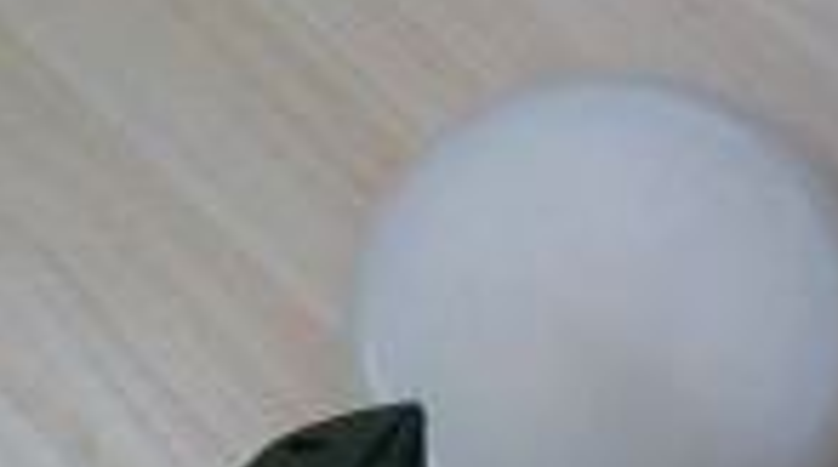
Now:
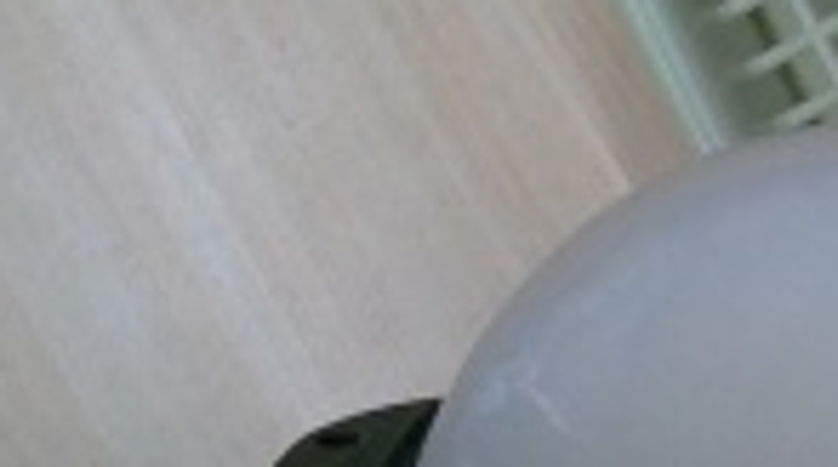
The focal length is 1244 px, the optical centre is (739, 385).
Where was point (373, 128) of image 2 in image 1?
out of view
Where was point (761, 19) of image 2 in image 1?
out of view
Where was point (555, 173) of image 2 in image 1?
out of view
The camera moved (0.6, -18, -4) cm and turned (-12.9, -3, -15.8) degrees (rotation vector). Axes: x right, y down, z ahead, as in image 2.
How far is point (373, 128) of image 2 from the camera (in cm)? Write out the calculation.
Same point in image 1: out of view, so can't triangulate
Estimated depth ~ 21.2 cm
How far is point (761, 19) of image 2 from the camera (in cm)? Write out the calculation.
Same point in image 1: out of view, so can't triangulate
Estimated depth ~ 19.7 cm
